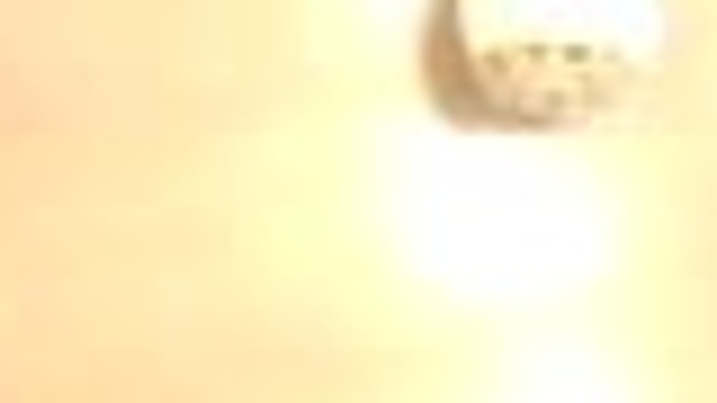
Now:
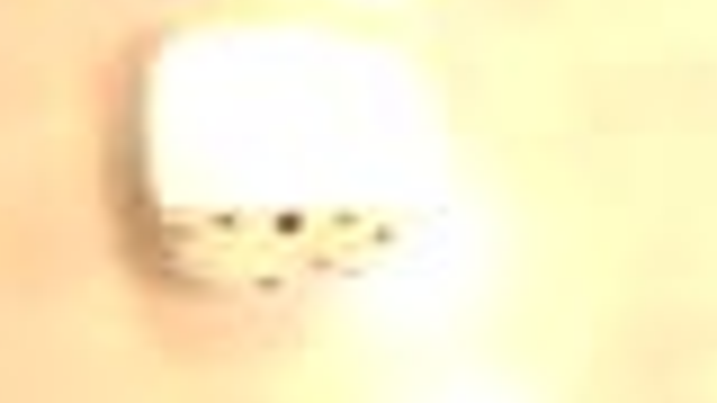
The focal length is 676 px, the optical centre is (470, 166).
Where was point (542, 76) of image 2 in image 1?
[710, 4]
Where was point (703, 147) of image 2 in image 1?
out of view
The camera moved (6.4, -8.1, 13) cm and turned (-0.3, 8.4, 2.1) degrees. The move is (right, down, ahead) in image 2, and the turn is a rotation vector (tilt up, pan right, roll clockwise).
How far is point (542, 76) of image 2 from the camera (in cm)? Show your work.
Match in image 1: (710, 4)
Lens distortion: too large to triangulate
Depth by eye ≈ 38.6 cm
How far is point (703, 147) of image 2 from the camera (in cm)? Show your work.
Match in image 1: out of view, so can't triangulate
Depth by eye ≈ 44.3 cm
